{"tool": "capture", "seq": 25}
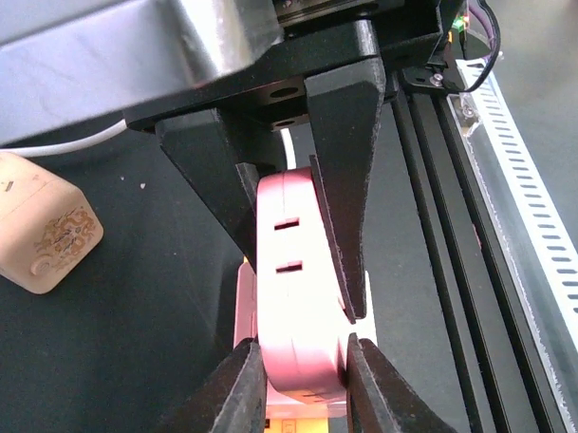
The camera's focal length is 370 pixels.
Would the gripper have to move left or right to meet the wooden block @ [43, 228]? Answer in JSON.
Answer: {"answer": "left"}
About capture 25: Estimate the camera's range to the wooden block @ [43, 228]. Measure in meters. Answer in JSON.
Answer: {"answer_m": 0.204}
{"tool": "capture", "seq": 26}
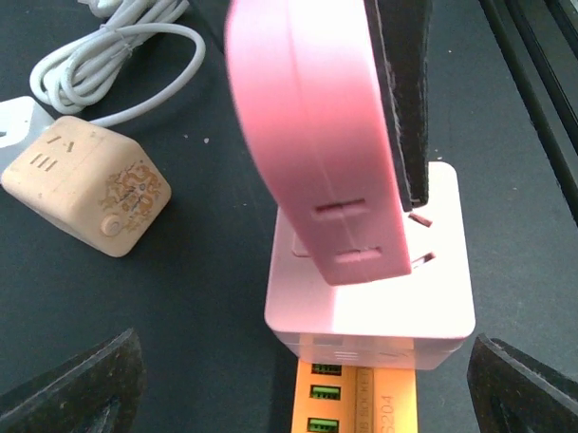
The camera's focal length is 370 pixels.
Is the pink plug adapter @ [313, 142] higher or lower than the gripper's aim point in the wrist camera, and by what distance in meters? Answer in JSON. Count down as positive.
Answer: {"down_m": -0.061}
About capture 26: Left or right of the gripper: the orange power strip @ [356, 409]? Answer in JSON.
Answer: {"answer": "right"}
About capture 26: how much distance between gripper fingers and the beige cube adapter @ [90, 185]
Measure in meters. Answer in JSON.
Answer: {"answer_m": 0.155}
